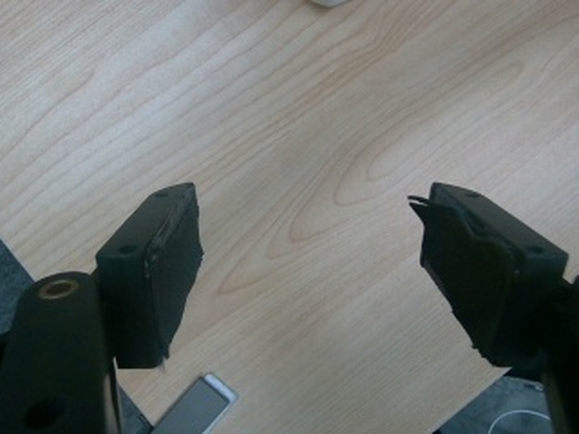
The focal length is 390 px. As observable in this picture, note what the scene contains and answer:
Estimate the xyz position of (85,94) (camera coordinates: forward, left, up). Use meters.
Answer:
(0.202, 0.106, 0.064)

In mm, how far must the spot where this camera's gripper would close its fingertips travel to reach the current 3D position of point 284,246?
99

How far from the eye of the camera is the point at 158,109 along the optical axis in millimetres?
204

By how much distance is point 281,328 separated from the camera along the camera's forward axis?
0.688ft

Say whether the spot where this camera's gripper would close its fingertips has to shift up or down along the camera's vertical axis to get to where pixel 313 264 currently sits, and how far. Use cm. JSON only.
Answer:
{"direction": "down", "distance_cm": 2.4}

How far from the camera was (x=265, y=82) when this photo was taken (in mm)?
207

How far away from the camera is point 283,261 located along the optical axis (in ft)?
0.69

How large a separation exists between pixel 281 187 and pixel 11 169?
0.14 meters

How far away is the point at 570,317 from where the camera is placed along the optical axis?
6.8 centimetres

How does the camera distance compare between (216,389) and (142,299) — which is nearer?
(142,299)

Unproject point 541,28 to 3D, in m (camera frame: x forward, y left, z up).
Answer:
(0.215, -0.138, 0.104)

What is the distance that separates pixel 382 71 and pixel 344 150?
0.05 meters

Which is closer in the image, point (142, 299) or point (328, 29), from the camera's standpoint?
point (142, 299)

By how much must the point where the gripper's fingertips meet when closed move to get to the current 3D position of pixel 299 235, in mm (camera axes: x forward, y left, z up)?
(98, 3, -8)

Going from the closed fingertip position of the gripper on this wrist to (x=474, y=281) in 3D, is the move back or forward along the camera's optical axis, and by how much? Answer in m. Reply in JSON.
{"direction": "back", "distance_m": 0.027}

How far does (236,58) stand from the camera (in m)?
0.21

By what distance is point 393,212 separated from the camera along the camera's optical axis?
21.2cm

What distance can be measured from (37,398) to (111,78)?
0.19m

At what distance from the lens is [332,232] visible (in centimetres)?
21.0

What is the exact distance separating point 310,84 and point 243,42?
41 mm

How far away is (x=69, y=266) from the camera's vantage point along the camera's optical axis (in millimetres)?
203

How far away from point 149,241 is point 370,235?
0.15 m

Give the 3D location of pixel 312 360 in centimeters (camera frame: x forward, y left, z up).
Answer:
(21.1, -1.2, -7.7)

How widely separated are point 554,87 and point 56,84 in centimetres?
26.7
